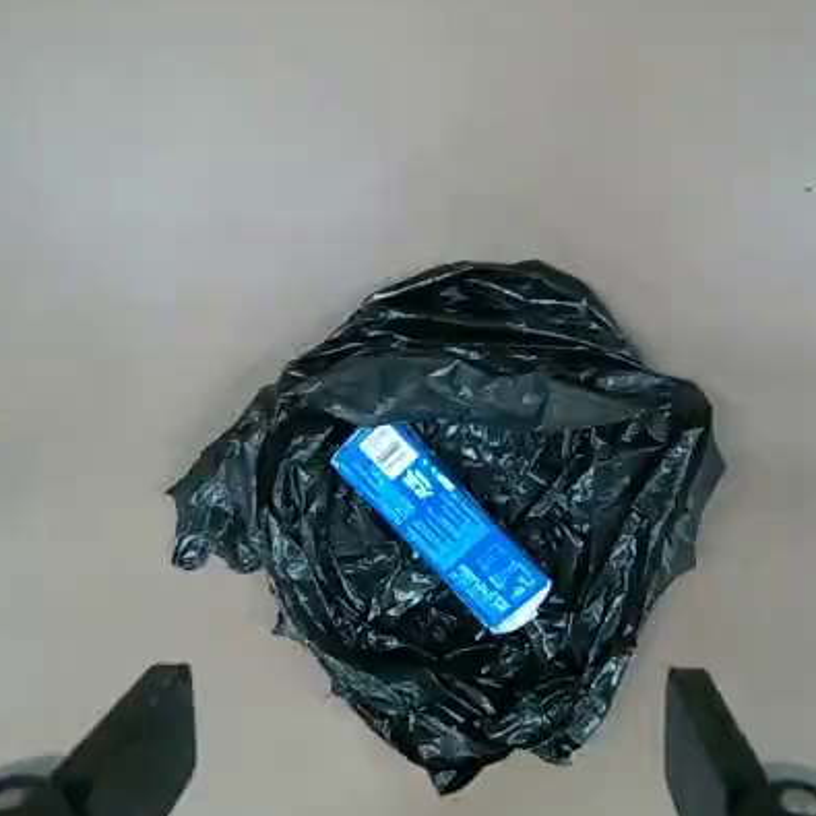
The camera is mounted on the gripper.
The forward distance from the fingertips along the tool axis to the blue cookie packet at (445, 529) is 0.41 m.
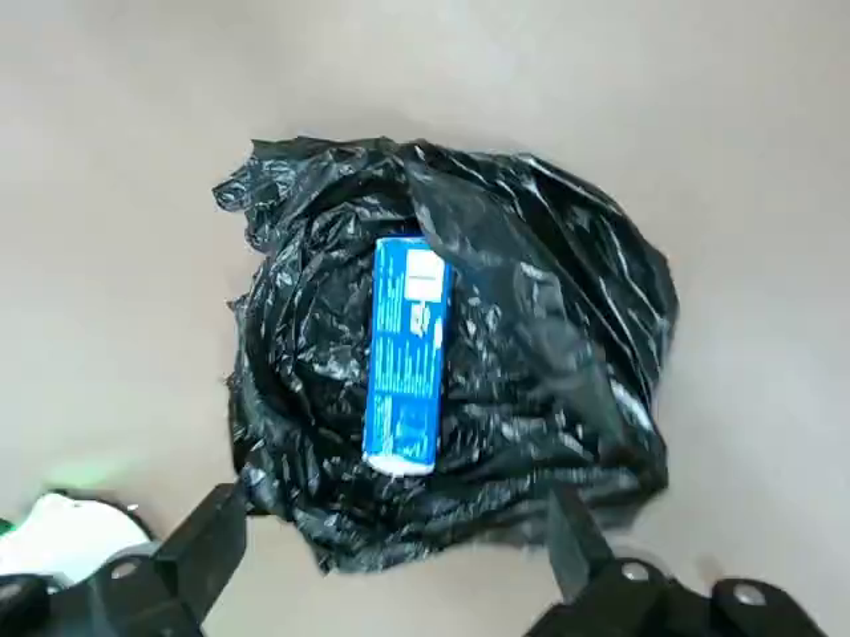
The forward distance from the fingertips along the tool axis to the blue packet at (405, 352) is 0.23 m.
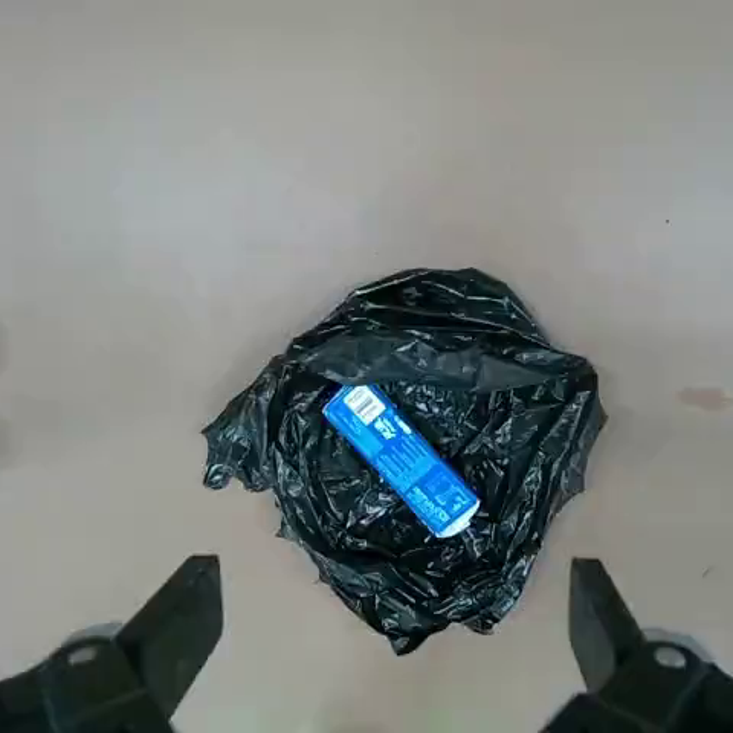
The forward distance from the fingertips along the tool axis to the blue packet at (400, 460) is 0.42 m.
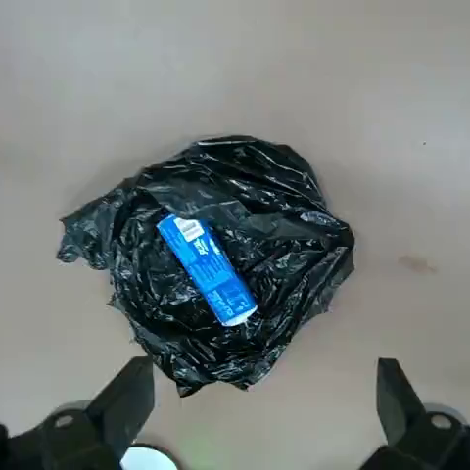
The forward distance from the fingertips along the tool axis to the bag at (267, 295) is 0.44 m.
